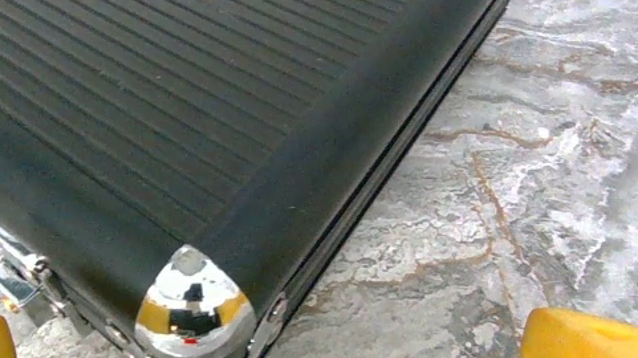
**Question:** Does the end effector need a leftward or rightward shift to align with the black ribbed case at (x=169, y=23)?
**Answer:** left

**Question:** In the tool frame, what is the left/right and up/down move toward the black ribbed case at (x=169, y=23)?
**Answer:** 0.024 metres to the left, then 0.044 metres up

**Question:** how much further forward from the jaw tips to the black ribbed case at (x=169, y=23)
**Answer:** around 0.060 metres

